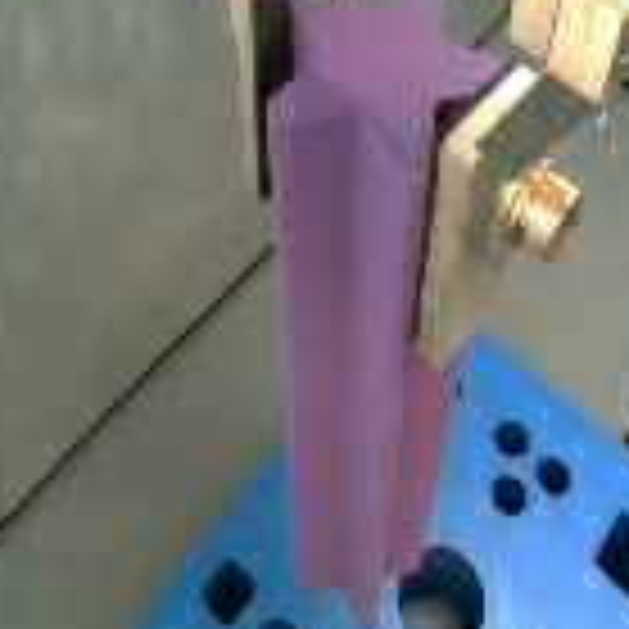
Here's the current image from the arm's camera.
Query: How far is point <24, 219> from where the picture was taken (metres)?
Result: 0.428 m
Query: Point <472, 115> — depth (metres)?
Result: 0.120 m
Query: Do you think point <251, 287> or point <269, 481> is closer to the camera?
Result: point <269, 481>
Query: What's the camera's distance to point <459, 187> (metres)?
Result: 0.118 m
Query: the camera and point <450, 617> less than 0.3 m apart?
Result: nope
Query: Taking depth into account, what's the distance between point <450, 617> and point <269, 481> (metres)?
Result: 0.117 m
